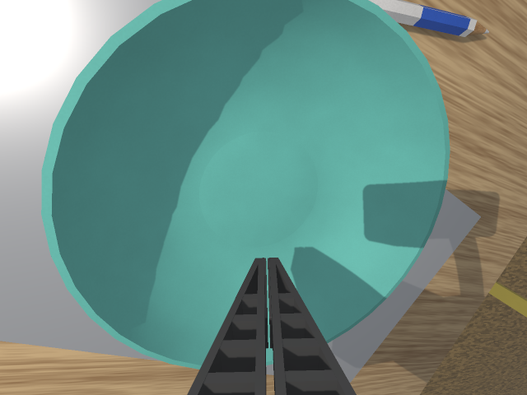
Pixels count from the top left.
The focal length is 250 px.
> Work out how the tool tip must move in its own frame to touch the point at (223,189).
Left 2.6 cm, up 3.3 cm and forward 3.4 cm.
> Determine if the bowl at (243,167) is positioned left of the end effector. (Y/N)
Y.
> The point at (406,301), left or right of the fingertips, and how much?
Right 14.2 cm.
